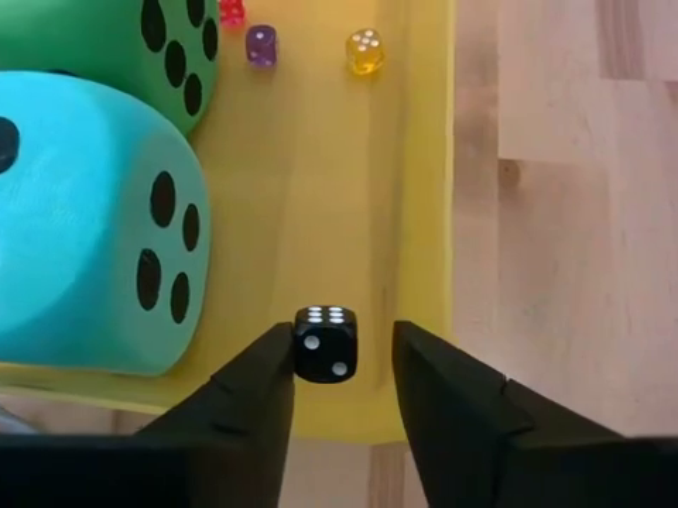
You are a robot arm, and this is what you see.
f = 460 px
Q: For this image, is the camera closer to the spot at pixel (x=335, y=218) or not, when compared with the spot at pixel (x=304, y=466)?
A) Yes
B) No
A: B
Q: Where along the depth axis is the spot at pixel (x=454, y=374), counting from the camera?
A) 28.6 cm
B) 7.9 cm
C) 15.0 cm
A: B
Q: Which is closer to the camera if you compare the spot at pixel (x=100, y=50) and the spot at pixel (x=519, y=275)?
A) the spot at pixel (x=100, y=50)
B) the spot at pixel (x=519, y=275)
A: A
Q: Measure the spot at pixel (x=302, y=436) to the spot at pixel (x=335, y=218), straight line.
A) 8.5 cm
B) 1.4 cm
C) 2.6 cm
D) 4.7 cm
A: A
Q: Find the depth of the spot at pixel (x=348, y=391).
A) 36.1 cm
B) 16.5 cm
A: B
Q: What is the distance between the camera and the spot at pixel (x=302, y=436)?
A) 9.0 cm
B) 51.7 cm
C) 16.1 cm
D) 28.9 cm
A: C
